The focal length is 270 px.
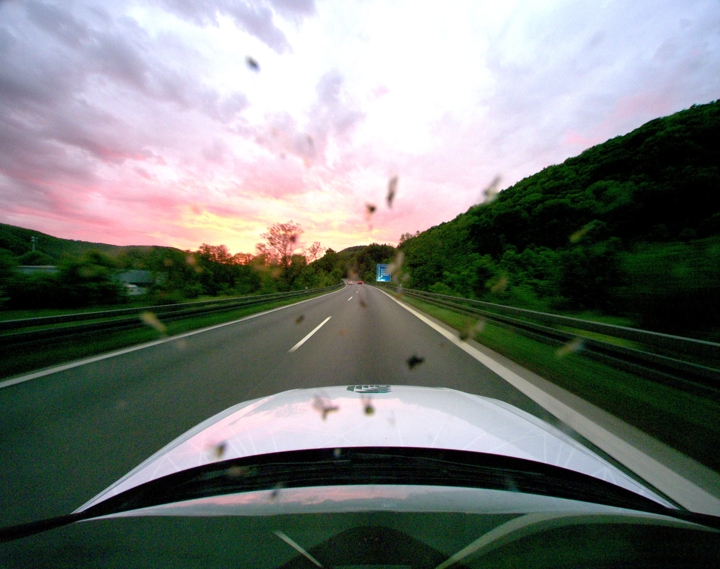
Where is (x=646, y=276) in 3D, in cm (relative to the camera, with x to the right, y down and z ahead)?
(1100, -25, 1053)

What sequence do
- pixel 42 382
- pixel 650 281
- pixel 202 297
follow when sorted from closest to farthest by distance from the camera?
1. pixel 42 382
2. pixel 650 281
3. pixel 202 297

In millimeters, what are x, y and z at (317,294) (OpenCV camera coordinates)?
(-6177, 1426, 35284)

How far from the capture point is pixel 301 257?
5007cm

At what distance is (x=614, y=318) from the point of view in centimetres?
1013

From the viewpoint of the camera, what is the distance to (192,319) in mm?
10260

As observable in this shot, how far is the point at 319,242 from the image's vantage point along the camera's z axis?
51394 mm

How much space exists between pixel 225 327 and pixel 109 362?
4.62 m

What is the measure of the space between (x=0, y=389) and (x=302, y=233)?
46568 millimetres

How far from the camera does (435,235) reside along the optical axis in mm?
42855

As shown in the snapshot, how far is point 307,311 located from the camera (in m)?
15.6

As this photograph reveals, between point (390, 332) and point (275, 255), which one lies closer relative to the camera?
point (390, 332)

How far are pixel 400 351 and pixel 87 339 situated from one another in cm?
766

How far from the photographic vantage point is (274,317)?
13.3 meters

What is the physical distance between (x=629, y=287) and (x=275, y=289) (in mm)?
26474

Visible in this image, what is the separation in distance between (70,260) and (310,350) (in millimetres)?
69456

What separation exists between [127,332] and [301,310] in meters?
9.04

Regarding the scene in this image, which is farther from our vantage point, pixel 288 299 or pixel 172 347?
pixel 288 299

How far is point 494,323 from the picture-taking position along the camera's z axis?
7397mm

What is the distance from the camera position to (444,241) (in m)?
43.1

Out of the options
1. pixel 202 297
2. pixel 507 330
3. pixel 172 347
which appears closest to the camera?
pixel 507 330

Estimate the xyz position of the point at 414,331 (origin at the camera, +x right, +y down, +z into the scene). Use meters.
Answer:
(1.57, 1.51, 8.54)

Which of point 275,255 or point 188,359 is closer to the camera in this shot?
point 188,359
